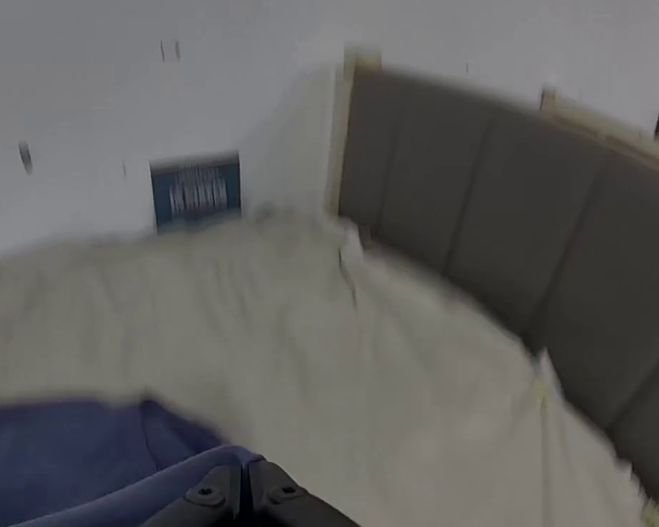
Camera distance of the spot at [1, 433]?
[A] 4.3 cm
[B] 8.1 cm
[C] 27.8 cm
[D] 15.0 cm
[C] 27.8 cm
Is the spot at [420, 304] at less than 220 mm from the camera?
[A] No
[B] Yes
[A] No
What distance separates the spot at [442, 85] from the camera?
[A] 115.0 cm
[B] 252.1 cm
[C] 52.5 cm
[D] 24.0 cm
[C] 52.5 cm
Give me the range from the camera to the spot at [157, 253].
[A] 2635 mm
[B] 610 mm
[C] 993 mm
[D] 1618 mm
[B] 610 mm
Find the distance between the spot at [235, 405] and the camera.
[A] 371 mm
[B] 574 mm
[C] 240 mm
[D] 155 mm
[A] 371 mm
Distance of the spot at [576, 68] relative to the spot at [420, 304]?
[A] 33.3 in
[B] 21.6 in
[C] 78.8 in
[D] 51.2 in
[D] 51.2 in
